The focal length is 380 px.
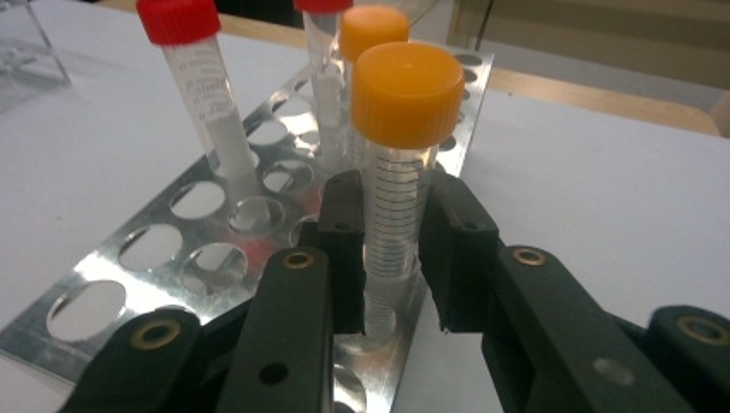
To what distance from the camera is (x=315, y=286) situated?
0.065 m

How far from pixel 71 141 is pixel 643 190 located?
0.416 meters

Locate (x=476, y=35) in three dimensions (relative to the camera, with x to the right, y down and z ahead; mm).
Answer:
(410, -630, 1370)

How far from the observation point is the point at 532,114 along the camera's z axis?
332 mm

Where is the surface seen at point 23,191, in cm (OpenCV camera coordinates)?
(-21.5, -0.9, 23.5)

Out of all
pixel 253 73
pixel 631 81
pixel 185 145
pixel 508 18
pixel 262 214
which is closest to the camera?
pixel 262 214

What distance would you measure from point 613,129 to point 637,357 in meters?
0.337

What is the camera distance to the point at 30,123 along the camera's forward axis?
0.288 meters

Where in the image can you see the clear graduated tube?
[400,172]

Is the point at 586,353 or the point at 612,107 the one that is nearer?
the point at 586,353

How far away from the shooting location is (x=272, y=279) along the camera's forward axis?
0.067 metres

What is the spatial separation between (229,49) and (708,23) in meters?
1.347

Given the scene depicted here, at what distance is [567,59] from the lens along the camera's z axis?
1.299m

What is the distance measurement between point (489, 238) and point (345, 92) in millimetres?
102

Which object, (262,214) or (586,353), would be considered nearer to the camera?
(586,353)

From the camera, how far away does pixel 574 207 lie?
249mm

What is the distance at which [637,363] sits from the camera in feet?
0.159

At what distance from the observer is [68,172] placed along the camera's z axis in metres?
0.248
